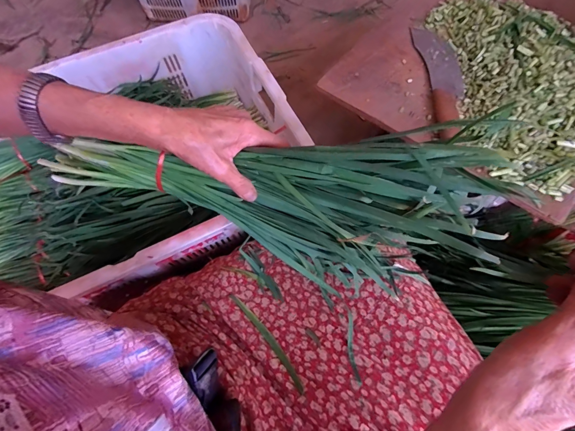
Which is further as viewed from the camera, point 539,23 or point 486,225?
point 486,225

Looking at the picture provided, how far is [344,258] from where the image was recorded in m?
0.368

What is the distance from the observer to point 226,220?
1.498 feet

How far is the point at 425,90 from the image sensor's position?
52.5cm

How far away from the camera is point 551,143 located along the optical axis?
0.467m

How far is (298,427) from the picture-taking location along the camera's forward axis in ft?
1.141

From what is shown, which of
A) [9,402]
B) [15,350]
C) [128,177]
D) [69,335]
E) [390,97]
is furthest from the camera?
[390,97]

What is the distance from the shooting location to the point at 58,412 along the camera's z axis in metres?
0.159

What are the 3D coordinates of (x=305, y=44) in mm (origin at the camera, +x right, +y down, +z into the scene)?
(65, -629, 1107)

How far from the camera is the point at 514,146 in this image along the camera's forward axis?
463mm

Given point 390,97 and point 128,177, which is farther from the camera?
point 390,97

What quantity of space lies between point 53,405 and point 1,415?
23mm

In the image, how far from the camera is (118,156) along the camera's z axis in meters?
0.324

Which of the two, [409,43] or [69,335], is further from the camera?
[409,43]

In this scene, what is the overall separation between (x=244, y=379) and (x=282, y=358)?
55mm

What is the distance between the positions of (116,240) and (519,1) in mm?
885

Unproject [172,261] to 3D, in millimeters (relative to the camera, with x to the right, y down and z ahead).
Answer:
(-208, 83, 542)

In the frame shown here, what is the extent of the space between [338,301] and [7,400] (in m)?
0.349

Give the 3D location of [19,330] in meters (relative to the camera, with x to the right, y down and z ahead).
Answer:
(-0.161, 0.069, 0.181)

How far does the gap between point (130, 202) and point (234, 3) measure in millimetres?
909

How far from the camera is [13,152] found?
0.638 m

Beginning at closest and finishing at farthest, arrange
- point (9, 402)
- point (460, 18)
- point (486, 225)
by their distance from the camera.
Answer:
point (9, 402) < point (460, 18) < point (486, 225)

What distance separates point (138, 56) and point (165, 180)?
46.2 centimetres
